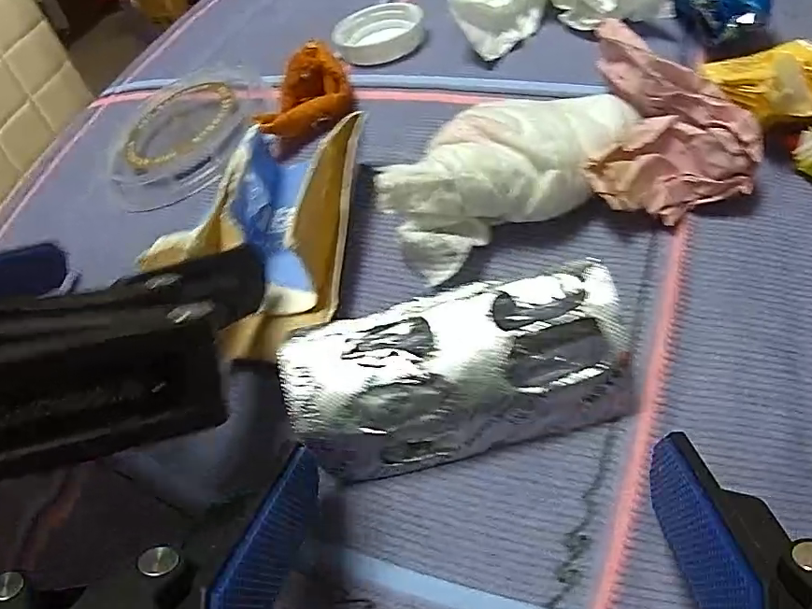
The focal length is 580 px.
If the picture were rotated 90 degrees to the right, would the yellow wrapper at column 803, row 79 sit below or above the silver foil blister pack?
below
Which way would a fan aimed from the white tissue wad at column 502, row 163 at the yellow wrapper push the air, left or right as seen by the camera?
right
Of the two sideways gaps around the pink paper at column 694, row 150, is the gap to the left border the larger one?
yes
